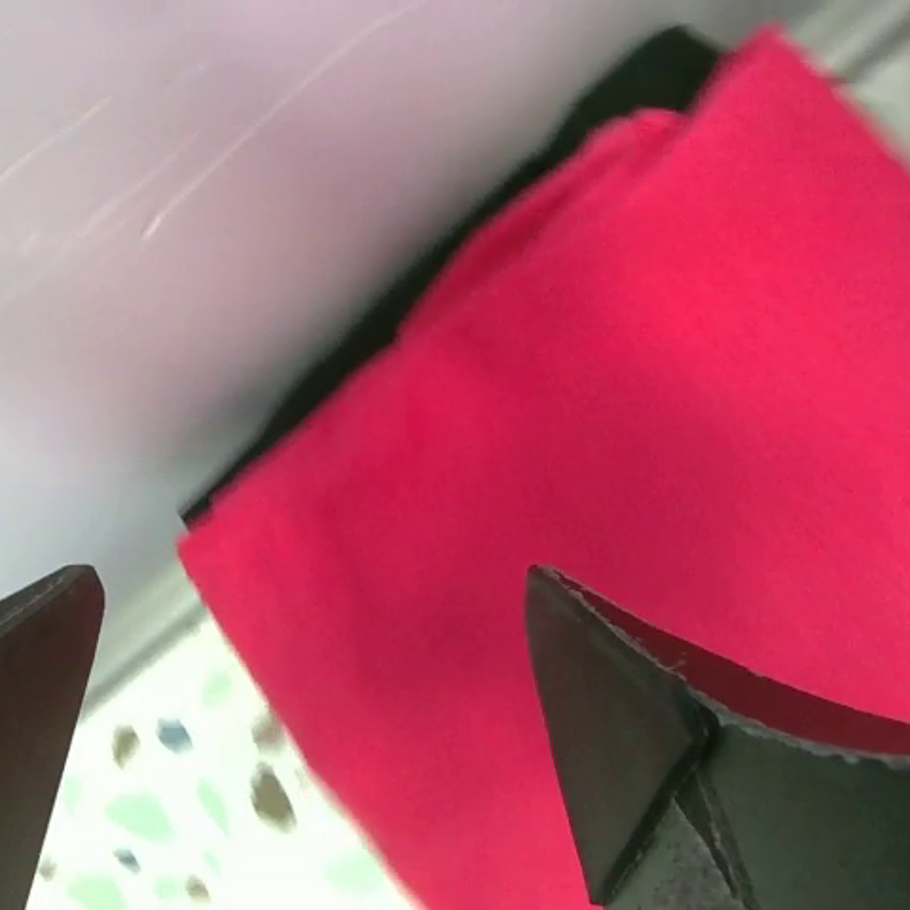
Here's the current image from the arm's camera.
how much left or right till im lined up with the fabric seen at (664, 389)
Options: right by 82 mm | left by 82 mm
right by 82 mm
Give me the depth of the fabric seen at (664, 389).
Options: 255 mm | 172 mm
172 mm
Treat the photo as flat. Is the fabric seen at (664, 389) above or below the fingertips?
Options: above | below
above
